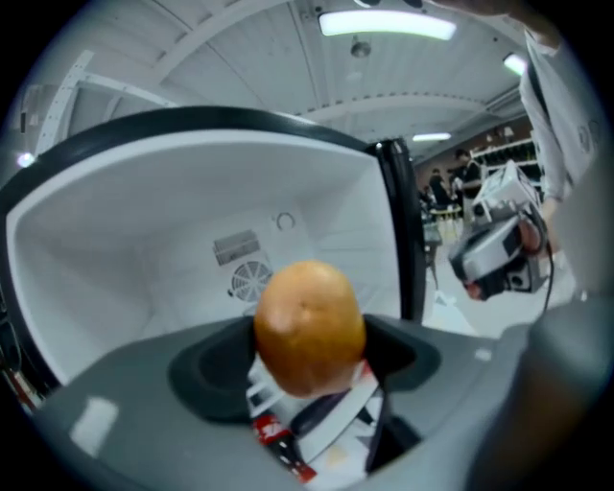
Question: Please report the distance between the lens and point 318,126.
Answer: about 11.6 centimeters

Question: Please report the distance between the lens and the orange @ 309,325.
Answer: about 6.1 centimeters

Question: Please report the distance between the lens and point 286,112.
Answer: about 176.9 centimeters

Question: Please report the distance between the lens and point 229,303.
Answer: about 24.0 centimeters

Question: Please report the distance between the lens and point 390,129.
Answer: about 280.6 centimeters

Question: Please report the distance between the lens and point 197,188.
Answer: about 10.1 centimeters

